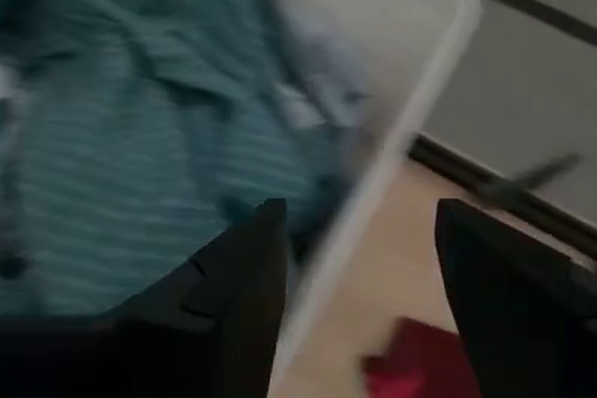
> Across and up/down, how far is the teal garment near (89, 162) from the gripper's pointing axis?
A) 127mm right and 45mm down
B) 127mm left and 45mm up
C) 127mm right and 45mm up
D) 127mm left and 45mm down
D)
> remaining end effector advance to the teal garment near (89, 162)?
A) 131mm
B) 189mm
A)
